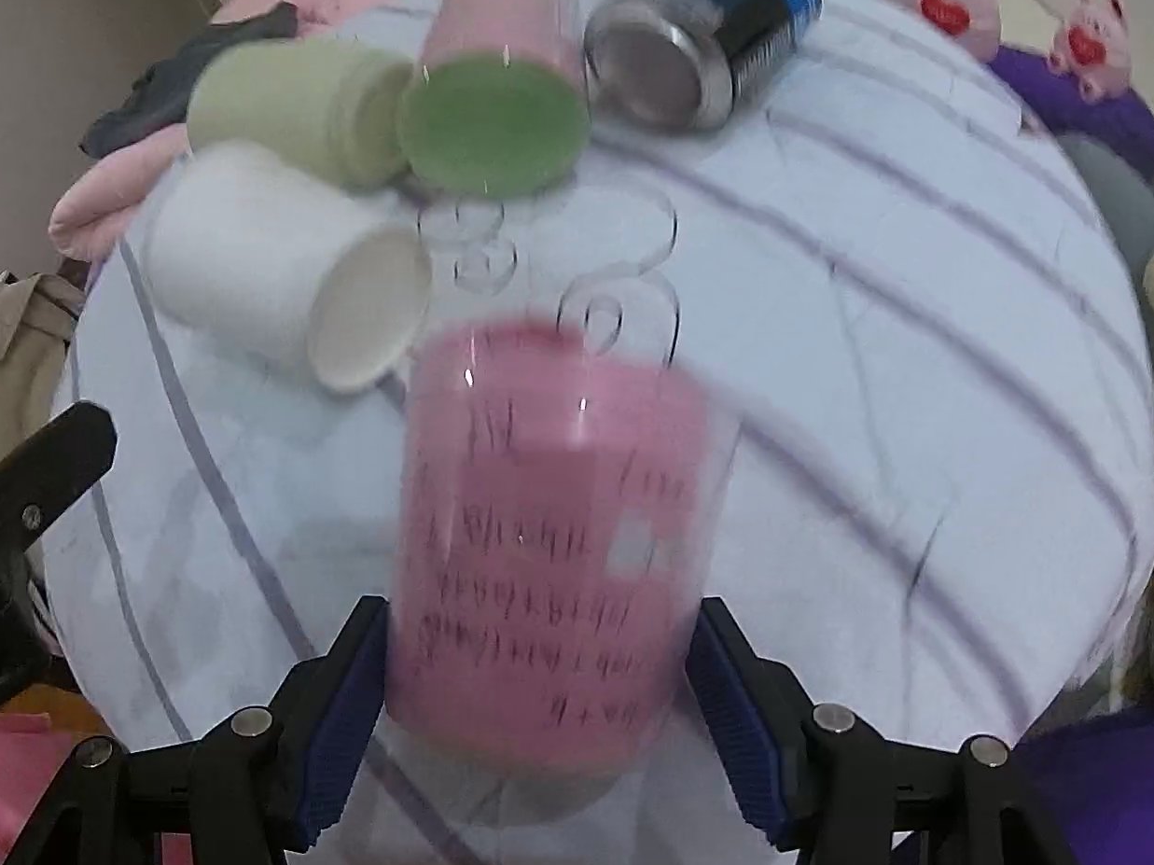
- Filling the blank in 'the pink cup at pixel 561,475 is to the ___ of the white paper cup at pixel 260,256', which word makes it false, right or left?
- left
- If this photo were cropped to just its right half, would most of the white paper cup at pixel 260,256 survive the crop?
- no
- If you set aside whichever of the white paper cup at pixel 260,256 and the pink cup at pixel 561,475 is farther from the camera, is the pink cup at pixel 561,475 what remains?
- yes
